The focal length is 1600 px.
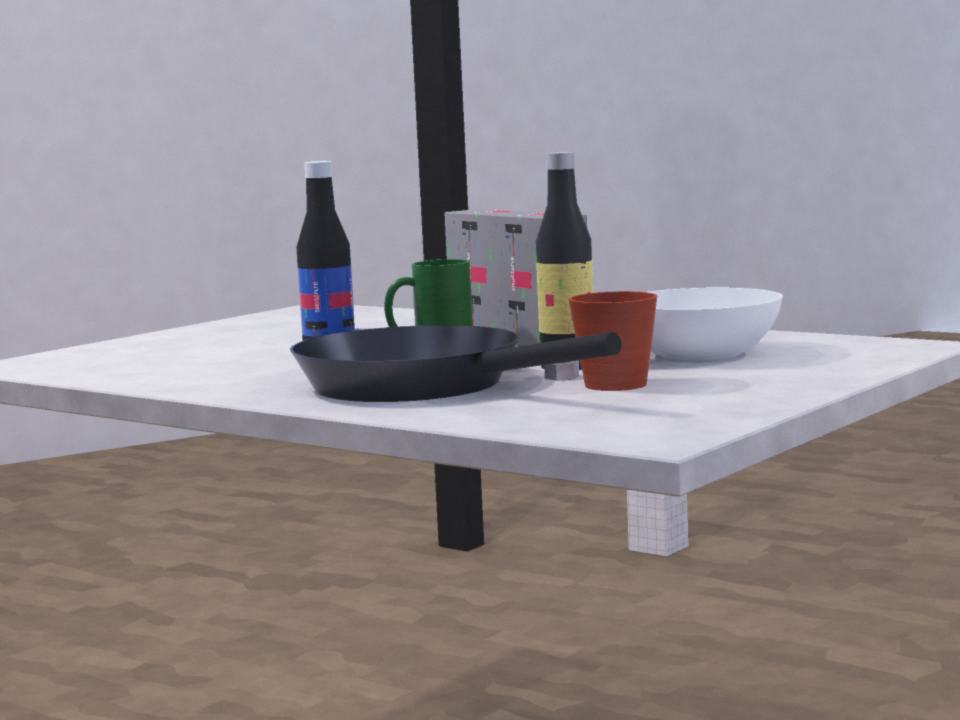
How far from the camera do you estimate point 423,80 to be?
3.39 m

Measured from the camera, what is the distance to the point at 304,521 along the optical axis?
384.4cm

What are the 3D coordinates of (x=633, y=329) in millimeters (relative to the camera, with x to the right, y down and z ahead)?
(151, -30, 1574)

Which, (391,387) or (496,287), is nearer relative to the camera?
(391,387)

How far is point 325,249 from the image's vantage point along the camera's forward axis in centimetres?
176.2

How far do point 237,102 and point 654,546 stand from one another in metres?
2.15

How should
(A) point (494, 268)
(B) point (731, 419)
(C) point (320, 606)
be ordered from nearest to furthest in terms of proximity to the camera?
(B) point (731, 419), (A) point (494, 268), (C) point (320, 606)

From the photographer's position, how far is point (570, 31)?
5.36m

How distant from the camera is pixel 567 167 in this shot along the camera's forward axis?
1699mm

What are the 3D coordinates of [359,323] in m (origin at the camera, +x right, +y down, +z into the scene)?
(-0.162, -0.049, 2.160)

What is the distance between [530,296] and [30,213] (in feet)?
9.99

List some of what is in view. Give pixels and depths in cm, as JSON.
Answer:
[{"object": "mug", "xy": [436, 293], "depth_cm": 182.9}, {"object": "bottle", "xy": [323, 260], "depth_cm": 176.4}]

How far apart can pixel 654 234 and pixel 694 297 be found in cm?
381.3

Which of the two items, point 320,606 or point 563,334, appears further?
point 320,606

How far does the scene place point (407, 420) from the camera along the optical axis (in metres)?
1.49

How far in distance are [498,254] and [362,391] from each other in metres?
0.39

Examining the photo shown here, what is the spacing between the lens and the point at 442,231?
3420mm

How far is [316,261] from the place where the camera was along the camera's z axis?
69.46 inches
